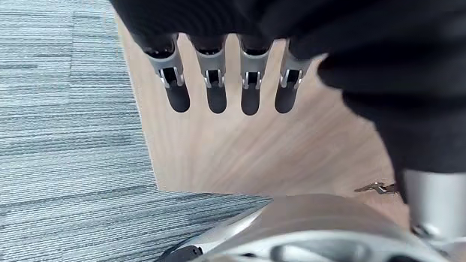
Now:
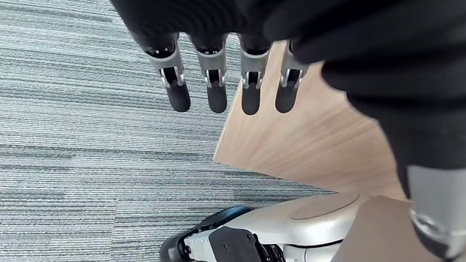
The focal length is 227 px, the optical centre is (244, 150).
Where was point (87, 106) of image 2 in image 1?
[18, 158]
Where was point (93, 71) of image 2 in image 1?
[21, 120]
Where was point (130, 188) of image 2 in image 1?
[74, 234]
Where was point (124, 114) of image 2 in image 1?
[60, 159]
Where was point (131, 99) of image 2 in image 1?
[66, 142]
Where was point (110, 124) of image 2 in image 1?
[46, 172]
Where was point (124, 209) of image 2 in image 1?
[71, 258]
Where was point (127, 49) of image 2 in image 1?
[57, 92]
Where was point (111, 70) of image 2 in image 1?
[41, 116]
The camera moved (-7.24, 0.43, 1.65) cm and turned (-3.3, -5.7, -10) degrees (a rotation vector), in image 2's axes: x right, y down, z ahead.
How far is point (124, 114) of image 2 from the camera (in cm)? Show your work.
Same point in image 1: (60, 159)
Lens distortion: small
Corrected for the turn = (60, 159) rotated by (3.3, 5.7, 10) degrees = (96, 118)
Parallax in x = 96 - 124 = -28 px
Pixels from centre = 96 - 244 = -148 px
Depth = (focal length * move right - pixels from centre * move ahead) / parallax = (227 * (-7.24) - (-148) * 1.65) / (-28) = (-1643.48 - (-244.2)) / (-28) = -1399.28 / (-28) = 50.0 cm
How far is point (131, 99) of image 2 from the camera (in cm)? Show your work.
Same point in image 1: (66, 142)
Lens distortion: small
Corrected for the turn = (66, 142) rotated by (3.3, 5.7, 10) degrees = (104, 103)
Parallax in x = 104 - 131 = -27 px
Pixels from centre = 104 - 244 = -140 px
Depth = (focal length * move right - pixels from centre * move ahead) / parallax = (227 * (-7.24) - (-140) * 1.65) / (-27) = (-1643.48 - (-231)) / (-27) = -1412.48 / (-27) = 52.3 cm
